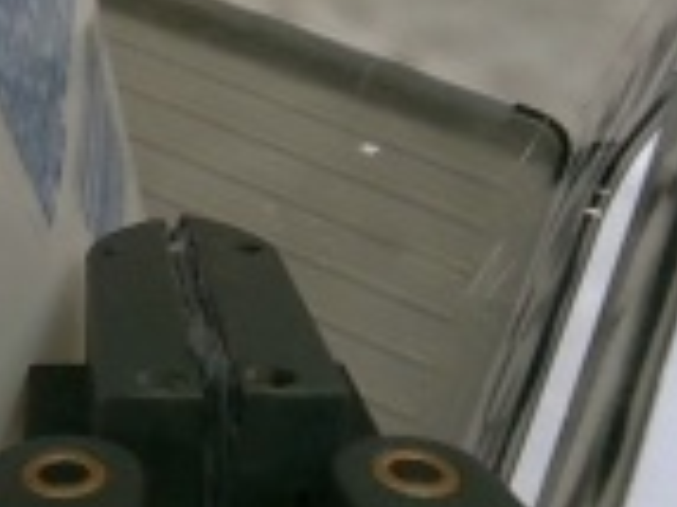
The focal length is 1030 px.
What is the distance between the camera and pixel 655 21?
0.183m

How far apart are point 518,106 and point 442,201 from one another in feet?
0.085

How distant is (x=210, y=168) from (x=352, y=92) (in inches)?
1.31

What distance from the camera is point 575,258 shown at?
0.553 ft

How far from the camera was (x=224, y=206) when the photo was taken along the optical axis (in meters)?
0.196

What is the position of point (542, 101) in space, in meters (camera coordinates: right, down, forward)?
(0.037, -0.029, 0.211)

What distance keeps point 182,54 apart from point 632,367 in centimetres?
12.8

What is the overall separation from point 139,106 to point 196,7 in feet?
0.089

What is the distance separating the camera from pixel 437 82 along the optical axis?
215 millimetres

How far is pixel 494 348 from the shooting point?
7.49 inches

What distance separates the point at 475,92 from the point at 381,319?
53mm

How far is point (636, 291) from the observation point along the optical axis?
0.119 metres

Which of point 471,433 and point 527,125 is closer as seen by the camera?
point 471,433

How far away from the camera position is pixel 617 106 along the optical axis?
190mm

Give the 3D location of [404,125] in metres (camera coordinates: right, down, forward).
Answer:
(0.012, -0.025, 0.210)

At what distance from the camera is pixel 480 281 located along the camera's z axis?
19.6 cm

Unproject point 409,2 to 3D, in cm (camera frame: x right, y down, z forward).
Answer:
(1.2, -4.7, 20.2)

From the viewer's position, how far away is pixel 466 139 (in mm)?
210

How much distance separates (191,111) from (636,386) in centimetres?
11.9
